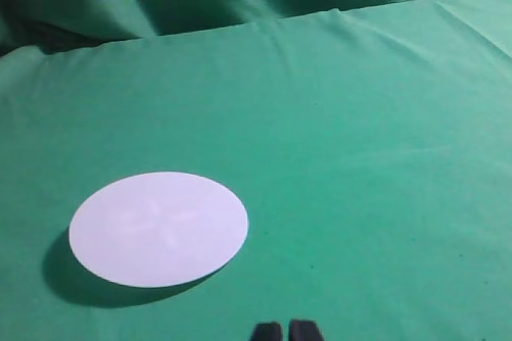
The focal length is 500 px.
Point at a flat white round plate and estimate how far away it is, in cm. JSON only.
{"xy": [157, 227], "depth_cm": 34.2}
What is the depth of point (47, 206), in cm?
38.3
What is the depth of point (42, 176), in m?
0.416
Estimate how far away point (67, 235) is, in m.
0.354
